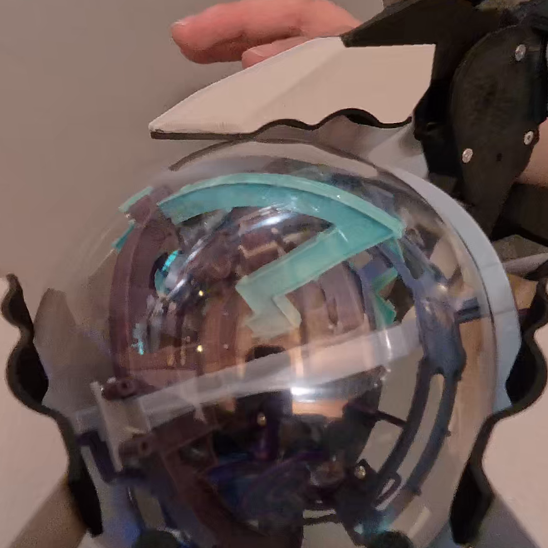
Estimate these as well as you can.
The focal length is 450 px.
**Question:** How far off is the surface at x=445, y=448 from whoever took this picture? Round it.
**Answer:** 11 cm

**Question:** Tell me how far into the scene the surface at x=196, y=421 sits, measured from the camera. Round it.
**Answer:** 10 cm

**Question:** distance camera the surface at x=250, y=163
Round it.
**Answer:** 14 cm

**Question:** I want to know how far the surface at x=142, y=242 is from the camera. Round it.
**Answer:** 12 cm

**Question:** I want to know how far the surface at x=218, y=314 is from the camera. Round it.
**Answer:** 11 cm

